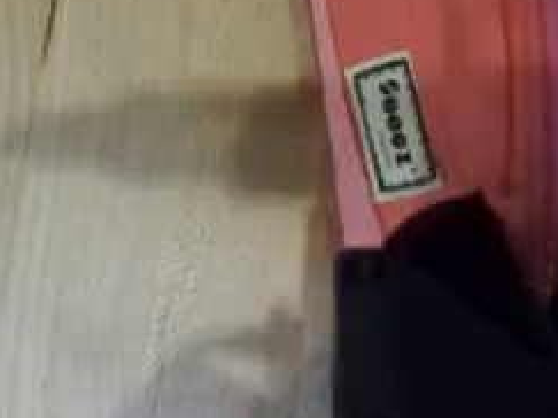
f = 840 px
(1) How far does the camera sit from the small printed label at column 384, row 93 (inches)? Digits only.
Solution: 8.4
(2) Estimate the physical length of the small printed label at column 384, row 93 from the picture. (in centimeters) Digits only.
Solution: 3.6
